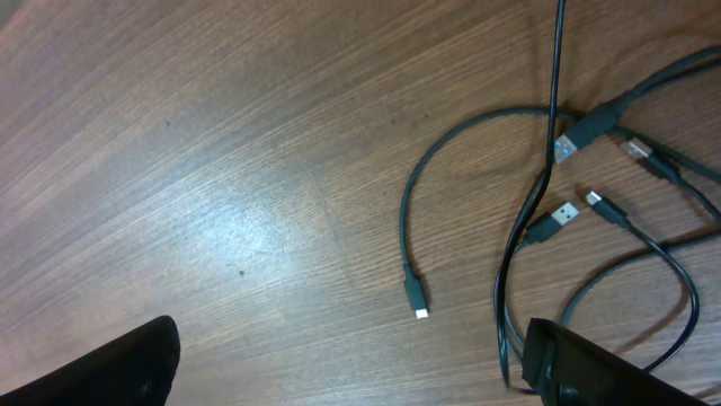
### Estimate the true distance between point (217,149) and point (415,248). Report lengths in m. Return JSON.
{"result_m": 0.183}

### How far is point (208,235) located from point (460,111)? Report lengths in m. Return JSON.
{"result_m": 0.233}

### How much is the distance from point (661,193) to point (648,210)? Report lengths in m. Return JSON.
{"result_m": 0.012}

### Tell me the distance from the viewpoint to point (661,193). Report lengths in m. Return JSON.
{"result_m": 0.211}

